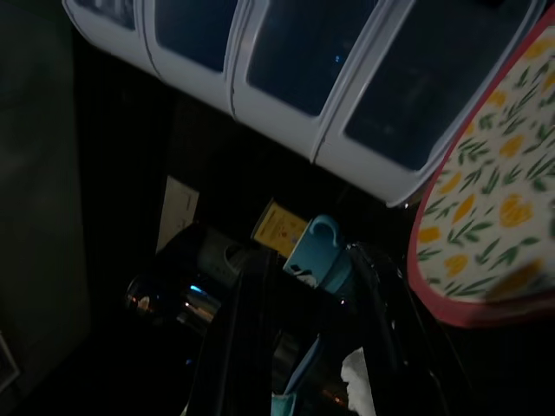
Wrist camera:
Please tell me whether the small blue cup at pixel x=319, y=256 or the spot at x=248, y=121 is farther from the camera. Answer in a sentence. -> Measured from the camera, the farther of the small blue cup at pixel x=319, y=256 and the spot at x=248, y=121 is the small blue cup at pixel x=319, y=256.
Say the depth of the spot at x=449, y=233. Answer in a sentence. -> Looking through the camera, the spot at x=449, y=233 is about 20 centimetres away.
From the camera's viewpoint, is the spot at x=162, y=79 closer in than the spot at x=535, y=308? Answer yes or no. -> no
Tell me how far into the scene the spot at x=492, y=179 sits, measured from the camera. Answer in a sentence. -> The distance between the camera and the spot at x=492, y=179 comes out to 19 centimetres.
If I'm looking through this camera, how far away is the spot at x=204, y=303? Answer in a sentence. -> From where the picture was taken, the spot at x=204, y=303 is about 58 centimetres away.
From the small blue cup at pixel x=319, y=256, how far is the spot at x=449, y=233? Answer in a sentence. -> In the real scene, the small blue cup at pixel x=319, y=256 and the spot at x=449, y=233 are separated by 30 centimetres, point to point.
